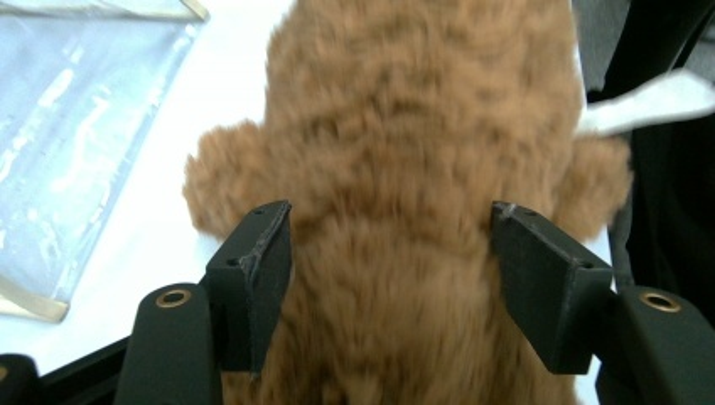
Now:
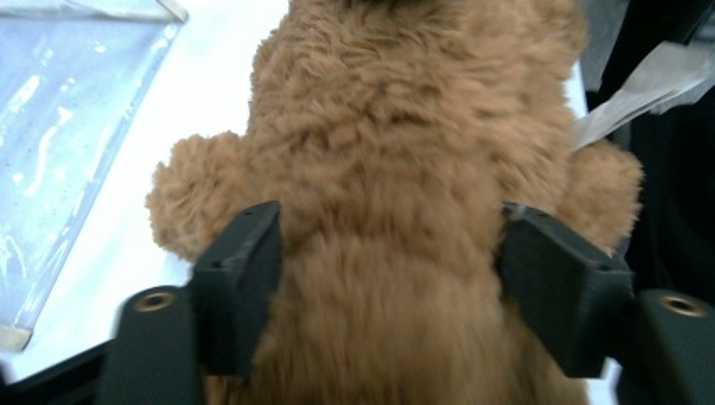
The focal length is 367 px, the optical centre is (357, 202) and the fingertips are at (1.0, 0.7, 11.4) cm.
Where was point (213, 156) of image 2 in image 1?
[233, 143]
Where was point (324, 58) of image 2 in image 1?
[330, 44]
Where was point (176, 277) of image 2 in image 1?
[204, 257]
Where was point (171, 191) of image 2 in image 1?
[200, 180]
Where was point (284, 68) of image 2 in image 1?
[293, 56]
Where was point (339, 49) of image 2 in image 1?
[343, 35]
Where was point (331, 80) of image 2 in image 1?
[337, 66]
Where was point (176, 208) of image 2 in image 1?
[207, 195]
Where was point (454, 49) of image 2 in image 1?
[454, 27]
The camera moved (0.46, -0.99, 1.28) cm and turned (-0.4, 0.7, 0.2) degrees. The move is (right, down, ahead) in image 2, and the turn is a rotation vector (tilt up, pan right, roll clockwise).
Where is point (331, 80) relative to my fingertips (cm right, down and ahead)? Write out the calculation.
Match in image 1: (337, 66)
Lens distortion: small
With the camera's turn undone = (337, 66) rotated by (0.4, -0.7, -0.2) degrees = (332, 63)
Shift in y = 63 − 80 = -17 px
Pixels from centre = 63 − 202 = -139 px
Depth = (focal length × move down − pixels from centre × move ahead) / shift = (367 × (-0.99) − (-139) × 1.28) / (-17) = (-363.33 − (-177.92)) / (-17) = -185.41 / (-17) = 10.9 cm
Right of the camera = (x − centre x) × depth / focal length = (331 − 357) × 10.9 / 367 = -0.8 cm
Down from the camera = (y − centre y) × depth / focal length = (80 − 202) × 10.9 / 367 = -3.6 cm
From the fingertips = (right, down, depth) − fingertips = (-0.8, -3.6, 10.9) − (1.0, 0.7, 11.4) = (-1.8, -4.3, -0.5) cm
Between the fingers? no
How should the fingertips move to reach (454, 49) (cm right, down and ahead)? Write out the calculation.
Match in image 1: (454, 27)
Lens distortion: small, but the parallax is too slight for a reliable depth
Depth by eye ≈ 10.7 cm
Right of the camera = (x − centre x) × depth / focal length = (454 − 357) × 10.7 / 367 = 2.8 cm
Down from the camera = (y − centre y) × depth / focal length = (49 − 202) × 10.7 / 367 = -4.5 cm
From the fingertips = (right, down, depth) − fingertips = (2.8, -4.5, 10.7) − (1.0, 0.7, 11.4) = (1.8, -5.2, -0.7) cm
Between the fingers? no
